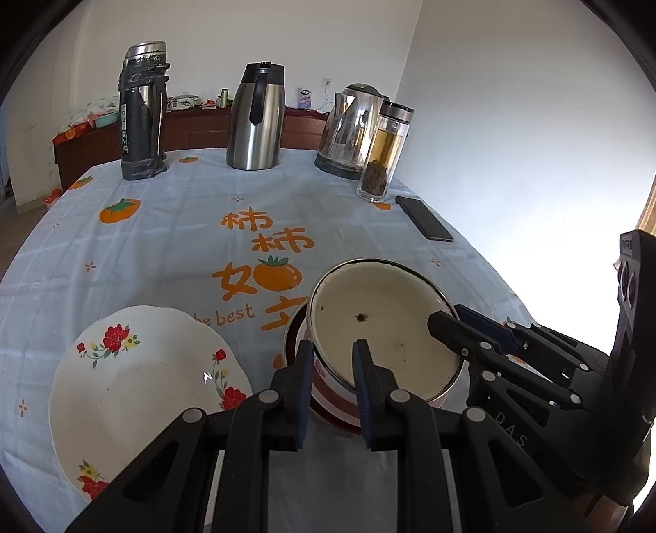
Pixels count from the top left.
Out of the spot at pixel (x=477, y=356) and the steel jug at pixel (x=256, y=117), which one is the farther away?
My answer is the steel jug at pixel (x=256, y=117).
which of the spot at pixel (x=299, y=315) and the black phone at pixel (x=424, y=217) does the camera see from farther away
My answer is the black phone at pixel (x=424, y=217).
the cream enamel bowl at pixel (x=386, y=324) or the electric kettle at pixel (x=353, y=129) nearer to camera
Pretty sure it's the cream enamel bowl.
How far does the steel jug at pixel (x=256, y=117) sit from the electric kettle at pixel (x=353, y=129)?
Somewhere around 23.6 cm.
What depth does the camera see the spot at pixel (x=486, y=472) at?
Depth: 4.1 cm.
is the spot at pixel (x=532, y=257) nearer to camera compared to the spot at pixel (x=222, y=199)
Nope
